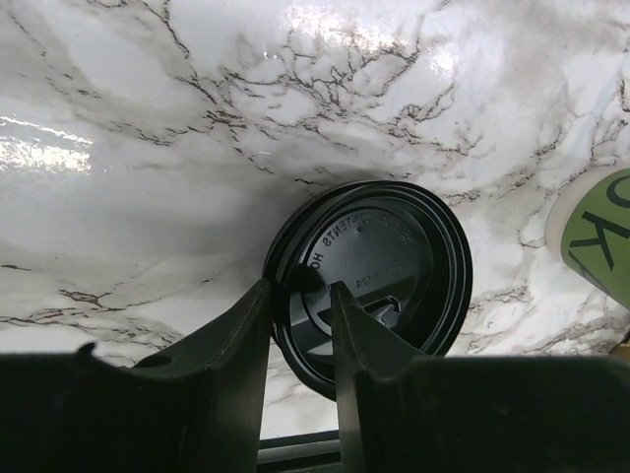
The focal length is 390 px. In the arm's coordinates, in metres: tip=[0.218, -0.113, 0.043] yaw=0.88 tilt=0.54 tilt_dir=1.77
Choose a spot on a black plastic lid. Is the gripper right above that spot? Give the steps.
Black plastic lid: pixel (384, 236)
Spot straight below the gripper: (301, 289)
Offset right in the picture ≈ 0.039 m
Offset up in the picture ≈ 0.013 m
Picture right, in the arm's axes = (cos(yaw), sin(yaw)) = (cos(0.88), sin(0.88)) = (0.637, 0.771)
Picture up, in the arm's axes = (-sin(yaw), cos(yaw)) = (-0.771, 0.637)
Move = offset right × picture right + offset up × picture up = 0.039 × (0.637, 0.771) + 0.013 × (-0.771, 0.637) = (0.015, 0.038) m
New position = tip + move = (0.218, -0.113) + (0.015, 0.038) = (0.233, -0.075) m
Length of the move = √(0.015² + 0.038²) = 0.041 m
Lined up (within 0.02 m)? 0.041 ≥ 0.02, so no
